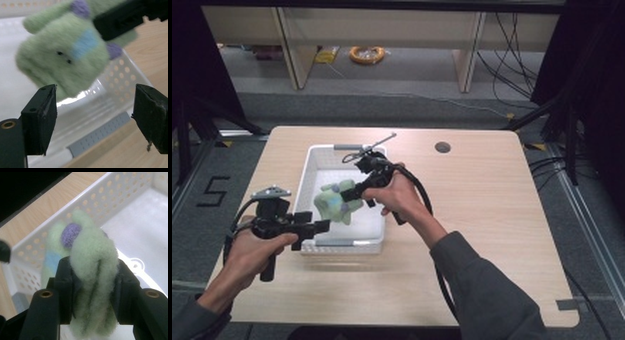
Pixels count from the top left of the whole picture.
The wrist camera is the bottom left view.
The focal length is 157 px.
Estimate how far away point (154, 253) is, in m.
0.234
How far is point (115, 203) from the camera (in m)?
0.267
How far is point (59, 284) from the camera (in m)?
0.068
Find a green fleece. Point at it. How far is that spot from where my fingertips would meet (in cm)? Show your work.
Where the fingertips would meet: at (87, 267), depth ≈ 11.2 cm
Green fleece: at (92, 279), depth ≈ 7.7 cm
Forward = object depth − fingertip depth = 7.7 − 11.2 = -3.5 cm
Right of the fingertips ≈ 0.0 cm
Down from the fingertips ≈ 0.4 cm
Distance = √(forward² + right² + down²) = √((-3.5)² + 0.0² + 0.4²) = 3.5 cm
